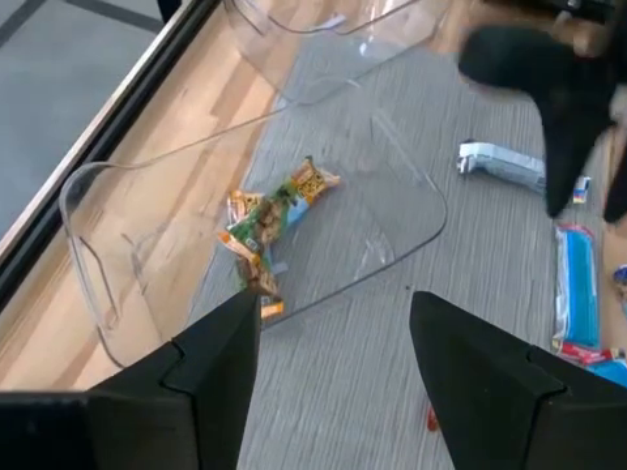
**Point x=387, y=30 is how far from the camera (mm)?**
534

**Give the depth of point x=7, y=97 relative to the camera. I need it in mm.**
1602

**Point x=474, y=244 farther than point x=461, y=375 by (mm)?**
360

